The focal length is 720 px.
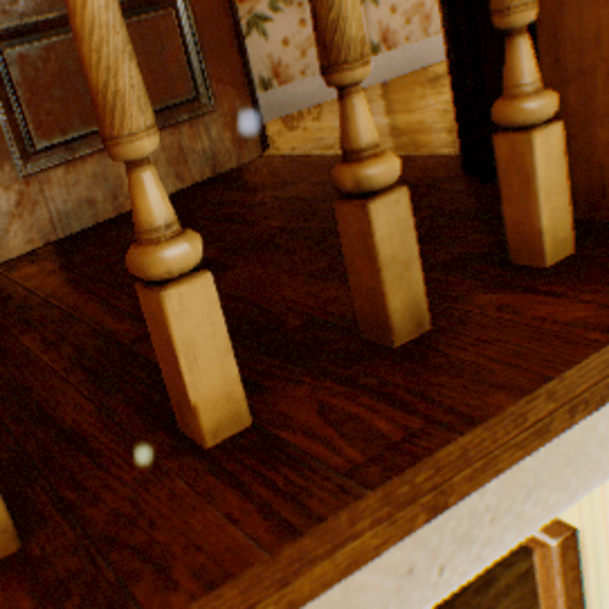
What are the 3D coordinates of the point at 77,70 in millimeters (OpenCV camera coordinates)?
(-801, -815, 2422)

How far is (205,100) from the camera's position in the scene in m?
2.83

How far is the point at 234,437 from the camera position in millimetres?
971

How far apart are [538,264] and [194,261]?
2.20ft

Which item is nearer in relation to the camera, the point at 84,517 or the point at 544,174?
the point at 84,517

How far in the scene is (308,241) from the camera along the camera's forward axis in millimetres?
1748

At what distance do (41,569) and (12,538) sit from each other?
7 cm

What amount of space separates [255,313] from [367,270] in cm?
34

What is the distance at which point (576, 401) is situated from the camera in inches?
39.4

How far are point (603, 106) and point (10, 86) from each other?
1790 millimetres

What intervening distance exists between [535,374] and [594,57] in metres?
0.65

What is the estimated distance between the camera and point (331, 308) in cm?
133

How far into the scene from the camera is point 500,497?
0.96 metres

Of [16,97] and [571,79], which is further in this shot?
[16,97]

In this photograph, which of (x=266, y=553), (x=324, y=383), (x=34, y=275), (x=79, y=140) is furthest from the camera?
(x=79, y=140)

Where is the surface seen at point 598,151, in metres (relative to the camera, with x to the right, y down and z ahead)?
(0.51, -0.27, 1.40)

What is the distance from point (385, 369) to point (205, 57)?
2093mm

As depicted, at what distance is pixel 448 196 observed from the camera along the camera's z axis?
1843mm

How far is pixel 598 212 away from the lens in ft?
4.74

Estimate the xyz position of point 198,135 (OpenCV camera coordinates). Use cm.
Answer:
(-43, -67, 282)

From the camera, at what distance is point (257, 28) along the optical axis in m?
3.97

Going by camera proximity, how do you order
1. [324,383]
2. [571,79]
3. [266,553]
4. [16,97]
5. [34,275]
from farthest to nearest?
[16,97], [34,275], [571,79], [324,383], [266,553]

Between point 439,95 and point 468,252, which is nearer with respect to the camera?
point 468,252
